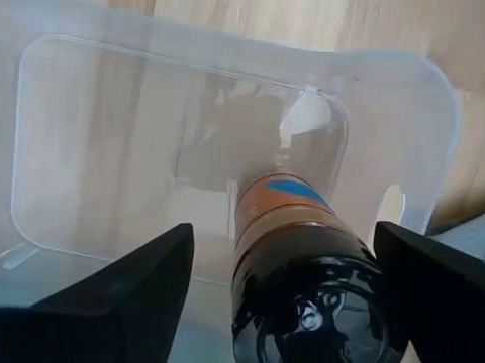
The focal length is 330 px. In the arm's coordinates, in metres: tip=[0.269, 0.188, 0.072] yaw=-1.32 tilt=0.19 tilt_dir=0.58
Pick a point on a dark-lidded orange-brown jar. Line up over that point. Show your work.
Dark-lidded orange-brown jar: at (283, 206)
Where the gripper would land: (283, 236)
Offset right in the image ≈ 0.000 m
Offset up in the image ≈ 0.008 m
Image right, in the arm's axes = (cos(yaw), sin(yaw)) = (cos(-1.32), sin(-1.32)) = (0.248, -0.969)
Image up, in the arm's axes = (-sin(yaw), cos(yaw)) = (0.969, 0.248)
Move = offset right · image right + offset up · image up = 0.000 · (0.248, -0.969) + 0.008 · (0.969, 0.248) = (0.008, 0.002) m
New position = tip + move = (0.269, 0.188) + (0.008, 0.002) = (0.277, 0.190) m
Distance to move = √(0.008² + 0.002²) = 0.008 m
Lined up to begin with (within 0.02 m)? 0.008 < 0.02, so yes
